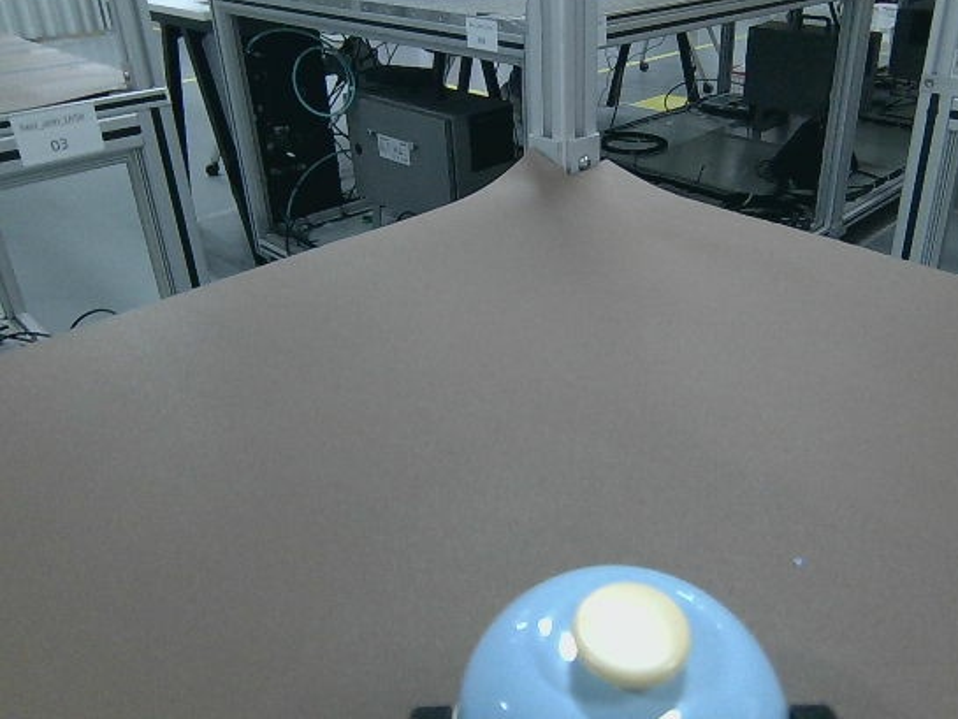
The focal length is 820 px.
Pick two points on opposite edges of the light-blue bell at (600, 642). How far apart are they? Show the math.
Actual size ≈ 5.3 cm
Endpoints: (480, 642), (756, 642)
Apparent size = 756 - 480 = 276 px
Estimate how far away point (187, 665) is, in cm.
20.2
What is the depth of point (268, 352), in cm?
34.0
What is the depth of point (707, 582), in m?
0.224
